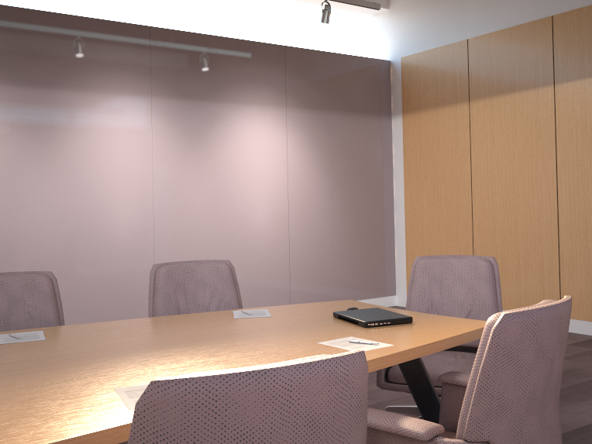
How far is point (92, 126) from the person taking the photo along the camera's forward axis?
641cm

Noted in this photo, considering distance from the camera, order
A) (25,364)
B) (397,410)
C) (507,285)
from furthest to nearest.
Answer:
1. (507,285)
2. (397,410)
3. (25,364)

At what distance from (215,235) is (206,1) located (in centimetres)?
255

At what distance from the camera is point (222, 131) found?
7.14 m

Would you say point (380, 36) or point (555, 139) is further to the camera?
point (380, 36)

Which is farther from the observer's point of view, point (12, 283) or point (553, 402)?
point (12, 283)

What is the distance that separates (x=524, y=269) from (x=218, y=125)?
136 inches

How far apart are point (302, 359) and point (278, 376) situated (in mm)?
113

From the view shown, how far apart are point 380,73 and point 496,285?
512 centimetres

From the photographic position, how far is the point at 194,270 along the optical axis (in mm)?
3931

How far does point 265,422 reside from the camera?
129cm

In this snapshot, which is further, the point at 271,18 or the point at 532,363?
the point at 271,18

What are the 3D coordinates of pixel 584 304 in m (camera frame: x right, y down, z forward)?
(2.68, 0.77, 6.28)

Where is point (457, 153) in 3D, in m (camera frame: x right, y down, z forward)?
(1.80, -0.76, 7.53)

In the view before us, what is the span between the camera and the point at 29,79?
6101mm

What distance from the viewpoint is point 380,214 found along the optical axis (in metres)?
8.33

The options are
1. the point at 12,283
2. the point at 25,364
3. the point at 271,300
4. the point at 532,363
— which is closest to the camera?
the point at 532,363

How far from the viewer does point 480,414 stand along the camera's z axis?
186 cm

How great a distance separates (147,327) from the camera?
2.98 metres

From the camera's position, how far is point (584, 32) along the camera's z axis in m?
6.16

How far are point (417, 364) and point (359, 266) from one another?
17.6ft

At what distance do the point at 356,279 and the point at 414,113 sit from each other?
2.09 metres

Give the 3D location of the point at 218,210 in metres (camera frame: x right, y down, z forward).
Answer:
(-0.80, -0.12, 7.12)
